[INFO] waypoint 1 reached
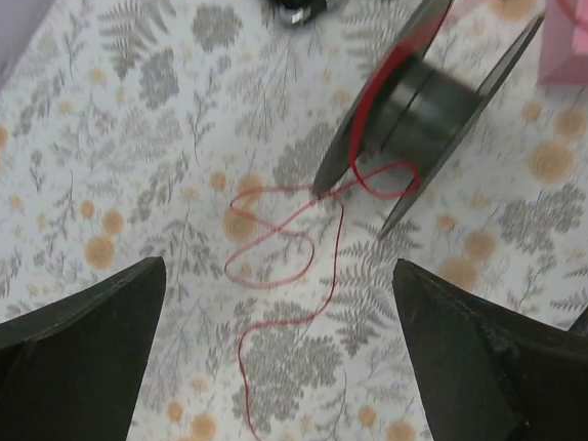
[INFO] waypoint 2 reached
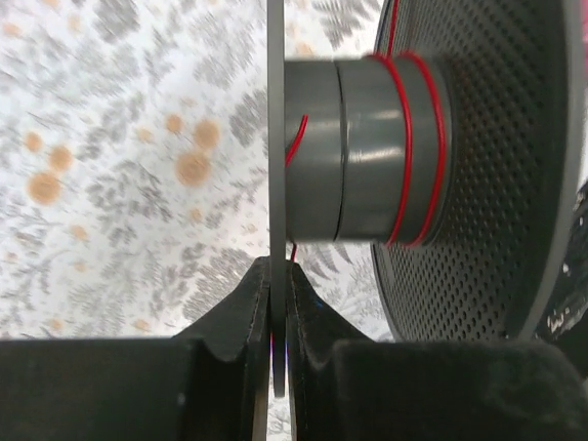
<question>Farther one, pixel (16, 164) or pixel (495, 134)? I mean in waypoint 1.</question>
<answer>pixel (16, 164)</answer>
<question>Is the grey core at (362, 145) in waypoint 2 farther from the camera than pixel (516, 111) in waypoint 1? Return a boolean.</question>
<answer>false</answer>
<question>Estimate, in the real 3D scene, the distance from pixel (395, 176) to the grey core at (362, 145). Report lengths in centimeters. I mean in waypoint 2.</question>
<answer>~2.0 cm</answer>
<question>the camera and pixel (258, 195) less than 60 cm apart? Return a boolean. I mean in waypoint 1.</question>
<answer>true</answer>
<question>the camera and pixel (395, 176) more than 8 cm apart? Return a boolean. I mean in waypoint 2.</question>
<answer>true</answer>
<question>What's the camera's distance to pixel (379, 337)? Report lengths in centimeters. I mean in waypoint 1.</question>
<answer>~42.9 cm</answer>
